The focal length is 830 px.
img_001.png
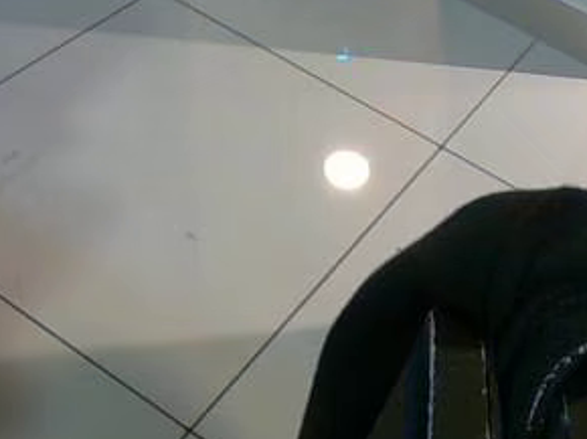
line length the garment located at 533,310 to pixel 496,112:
1.20 metres
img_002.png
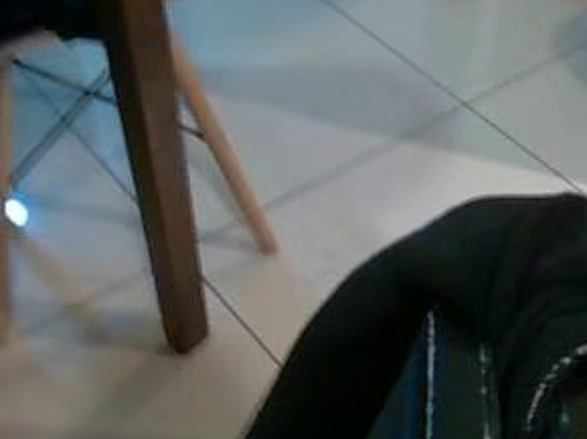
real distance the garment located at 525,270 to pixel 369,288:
0.03 metres
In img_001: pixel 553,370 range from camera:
0.08 metres
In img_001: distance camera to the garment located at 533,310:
0.09 metres
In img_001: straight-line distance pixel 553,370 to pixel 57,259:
1.00 metres
